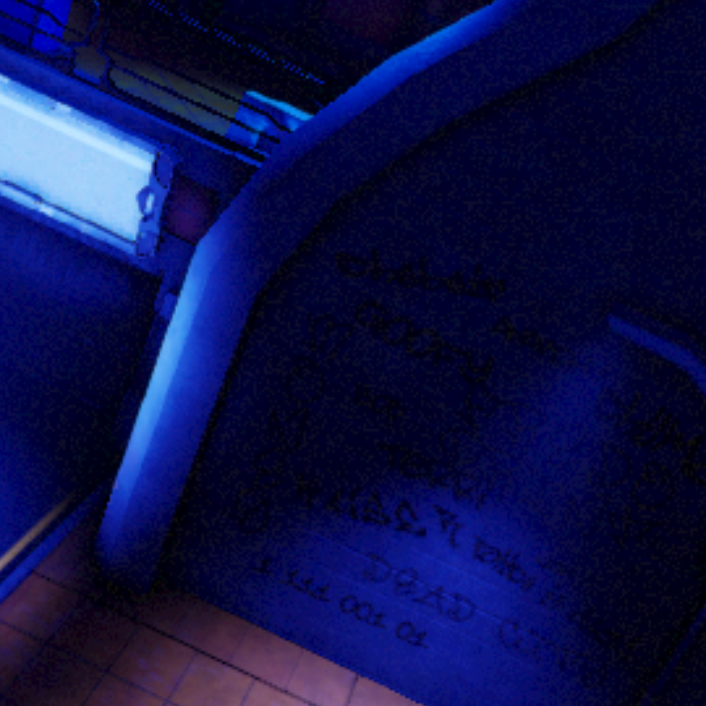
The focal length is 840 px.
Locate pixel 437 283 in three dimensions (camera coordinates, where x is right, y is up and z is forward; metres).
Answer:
(0.90, 0.73, 8.42)

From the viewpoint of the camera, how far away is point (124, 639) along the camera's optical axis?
10179 mm

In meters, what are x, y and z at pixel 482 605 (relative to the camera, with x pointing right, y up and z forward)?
(1.54, -2.77, 9.86)

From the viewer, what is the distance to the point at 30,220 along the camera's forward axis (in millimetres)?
12458

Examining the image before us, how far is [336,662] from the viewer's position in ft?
35.3

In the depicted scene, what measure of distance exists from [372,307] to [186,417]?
2.37 metres

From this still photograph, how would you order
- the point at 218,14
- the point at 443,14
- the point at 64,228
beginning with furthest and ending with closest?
1. the point at 218,14
2. the point at 443,14
3. the point at 64,228

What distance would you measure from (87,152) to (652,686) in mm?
8420

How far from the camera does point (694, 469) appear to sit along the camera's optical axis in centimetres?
845

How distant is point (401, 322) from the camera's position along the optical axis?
871cm

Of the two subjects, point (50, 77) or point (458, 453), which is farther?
point (50, 77)

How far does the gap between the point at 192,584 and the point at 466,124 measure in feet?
21.2

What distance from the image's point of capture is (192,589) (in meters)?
10.9

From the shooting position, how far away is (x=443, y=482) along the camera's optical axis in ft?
30.7

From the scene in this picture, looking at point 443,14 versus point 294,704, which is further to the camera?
point 443,14

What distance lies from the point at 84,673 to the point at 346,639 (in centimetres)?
279

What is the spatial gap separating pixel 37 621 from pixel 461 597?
4.52 m

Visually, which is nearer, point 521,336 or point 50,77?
point 521,336

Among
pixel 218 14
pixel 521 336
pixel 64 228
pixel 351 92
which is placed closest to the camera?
pixel 351 92

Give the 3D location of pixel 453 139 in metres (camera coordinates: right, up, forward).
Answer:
(0.99, 2.06, 7.77)

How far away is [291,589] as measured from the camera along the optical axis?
414 inches

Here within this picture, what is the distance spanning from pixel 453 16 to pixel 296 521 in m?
9.30

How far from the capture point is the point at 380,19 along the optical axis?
599 inches
